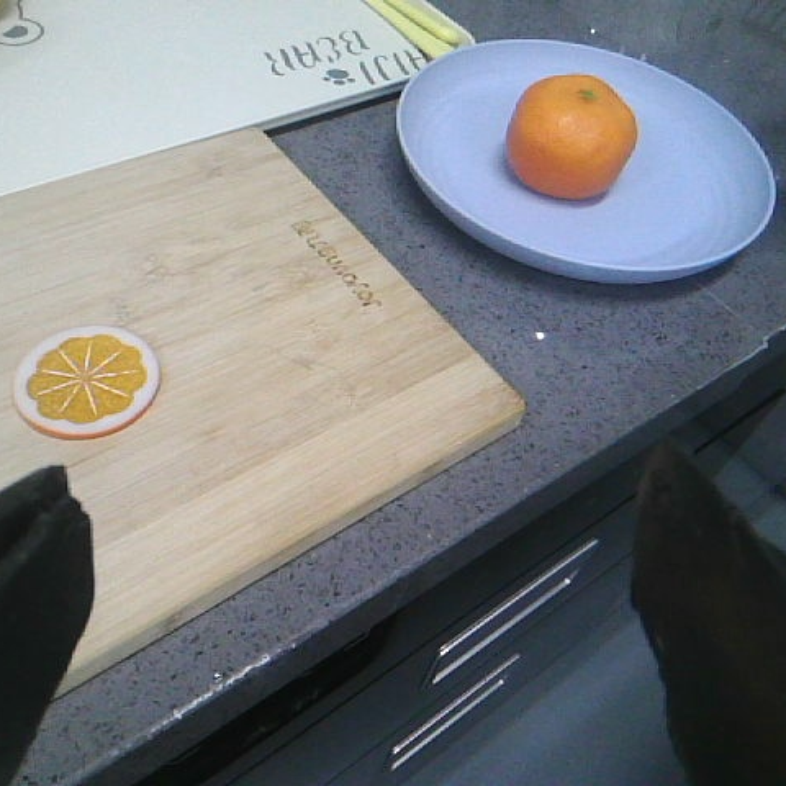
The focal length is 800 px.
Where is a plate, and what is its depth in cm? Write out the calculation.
Location: (695, 192)
Endpoints: (397, 119), (772, 206)
Size in pixels = √((772 − 397)² + (206 − 119)²) = 385 px
Physical size ≈ 21.9 cm
Depth = focal length × physical size / size in pixels = 800 × 21.9 / 385 = 45.5 cm
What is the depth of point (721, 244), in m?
0.448
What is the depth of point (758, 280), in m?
0.458
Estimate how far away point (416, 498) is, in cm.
33.8
